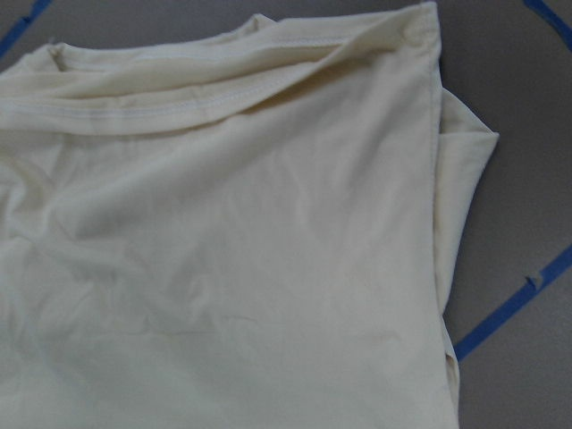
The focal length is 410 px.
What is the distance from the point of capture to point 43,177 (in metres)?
0.311

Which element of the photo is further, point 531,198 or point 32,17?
point 32,17

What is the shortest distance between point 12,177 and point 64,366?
0.148m

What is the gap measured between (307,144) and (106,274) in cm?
17.6

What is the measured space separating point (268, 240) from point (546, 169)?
0.640 feet

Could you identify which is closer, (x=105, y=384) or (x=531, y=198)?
(x=531, y=198)

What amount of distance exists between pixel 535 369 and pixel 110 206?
1.048 feet

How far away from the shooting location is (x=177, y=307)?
0.301m

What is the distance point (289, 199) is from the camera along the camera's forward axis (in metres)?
0.295

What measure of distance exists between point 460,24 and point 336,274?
193 millimetres

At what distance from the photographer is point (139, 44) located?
0.308 metres

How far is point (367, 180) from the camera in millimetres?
290

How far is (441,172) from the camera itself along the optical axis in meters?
0.285

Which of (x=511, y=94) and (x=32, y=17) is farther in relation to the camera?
(x=32, y=17)

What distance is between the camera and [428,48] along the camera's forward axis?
0.926ft

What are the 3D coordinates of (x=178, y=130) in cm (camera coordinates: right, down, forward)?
(-8.0, -6.1, 30.4)

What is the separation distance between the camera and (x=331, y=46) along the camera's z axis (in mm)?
290

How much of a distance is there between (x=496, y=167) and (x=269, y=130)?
15.9cm

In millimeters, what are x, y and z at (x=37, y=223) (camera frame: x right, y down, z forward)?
(-188, 8, 311)

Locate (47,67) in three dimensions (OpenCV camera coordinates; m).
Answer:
(-0.184, -0.112, 0.318)

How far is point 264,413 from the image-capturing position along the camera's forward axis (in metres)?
0.293
